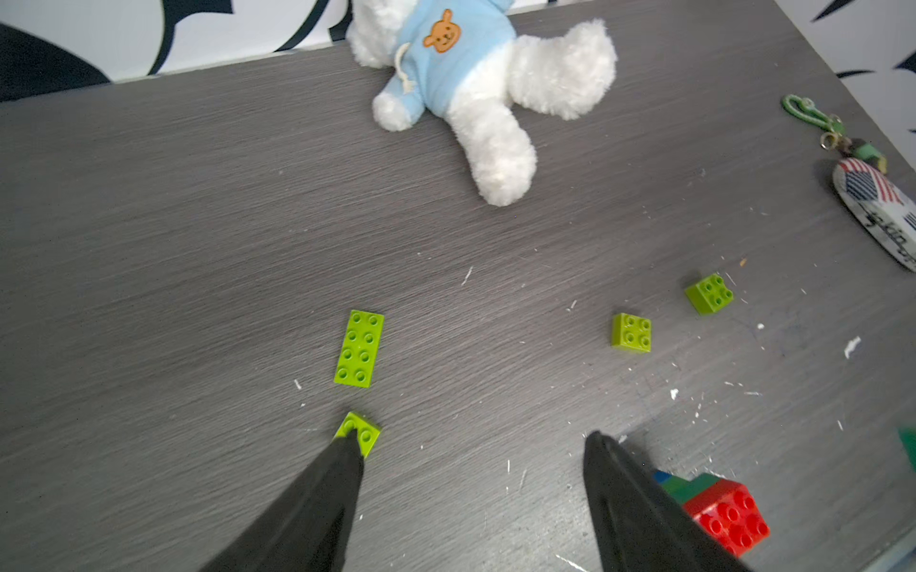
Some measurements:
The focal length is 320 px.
[request] Relative to the gripper, is the long lime brick located at (359, 348) on the left?
[reply] yes
